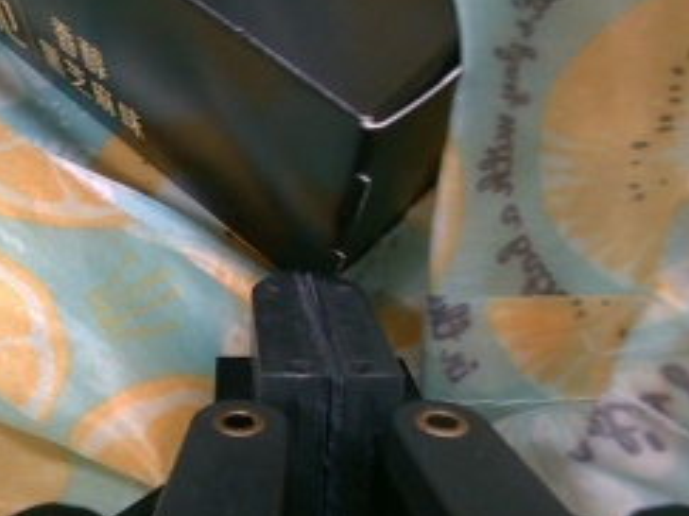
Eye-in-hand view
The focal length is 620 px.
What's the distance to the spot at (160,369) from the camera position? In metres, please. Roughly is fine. 0.11 metres
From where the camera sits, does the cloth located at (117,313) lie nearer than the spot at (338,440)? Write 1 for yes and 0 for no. 0
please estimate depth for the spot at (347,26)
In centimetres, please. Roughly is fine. 9 centimetres
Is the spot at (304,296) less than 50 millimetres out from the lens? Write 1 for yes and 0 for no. 0
